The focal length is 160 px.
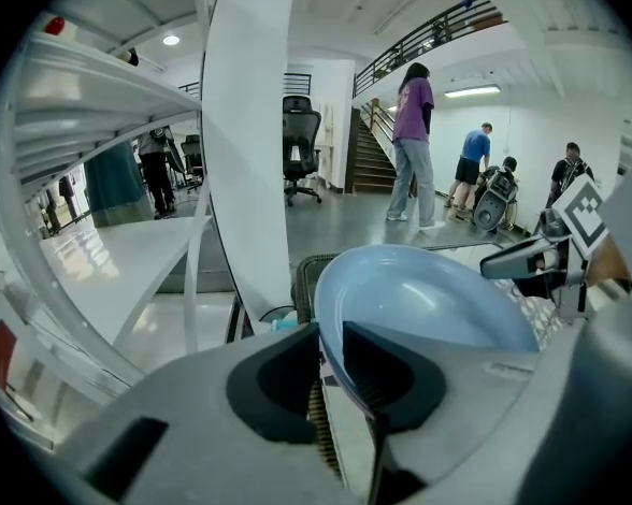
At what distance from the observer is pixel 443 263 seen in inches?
6.71

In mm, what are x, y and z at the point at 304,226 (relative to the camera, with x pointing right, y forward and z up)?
(-90, 1272, 208)

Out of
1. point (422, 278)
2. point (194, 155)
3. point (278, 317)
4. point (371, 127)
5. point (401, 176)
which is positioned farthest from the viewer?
point (371, 127)

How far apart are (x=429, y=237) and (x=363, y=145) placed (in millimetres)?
2764

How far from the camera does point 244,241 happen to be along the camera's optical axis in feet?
1.733

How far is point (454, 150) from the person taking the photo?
222.4cm

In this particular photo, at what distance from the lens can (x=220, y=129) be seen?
1.105 ft

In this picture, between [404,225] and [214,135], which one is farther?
[404,225]

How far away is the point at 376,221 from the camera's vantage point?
1.406 m

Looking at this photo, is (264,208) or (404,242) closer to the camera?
(264,208)

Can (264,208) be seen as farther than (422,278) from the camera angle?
Yes

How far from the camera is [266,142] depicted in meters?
0.398

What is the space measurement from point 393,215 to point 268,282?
52.93 inches

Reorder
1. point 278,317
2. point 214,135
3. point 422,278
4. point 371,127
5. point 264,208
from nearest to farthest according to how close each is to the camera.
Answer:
point 422,278
point 214,135
point 264,208
point 278,317
point 371,127

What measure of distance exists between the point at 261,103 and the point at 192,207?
209.9 cm

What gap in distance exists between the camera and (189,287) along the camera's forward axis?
0.379 meters

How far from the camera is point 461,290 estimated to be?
0.508 ft

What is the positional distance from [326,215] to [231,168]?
114.2 centimetres

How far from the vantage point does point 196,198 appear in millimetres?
2194

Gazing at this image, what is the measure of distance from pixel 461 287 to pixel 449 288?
0.66 inches

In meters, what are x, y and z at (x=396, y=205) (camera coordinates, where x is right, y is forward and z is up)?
(0.772, 1.423, 0.453)

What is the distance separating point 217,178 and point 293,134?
52.93 inches

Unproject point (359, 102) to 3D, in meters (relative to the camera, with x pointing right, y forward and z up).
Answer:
(1.119, 3.359, 4.131)
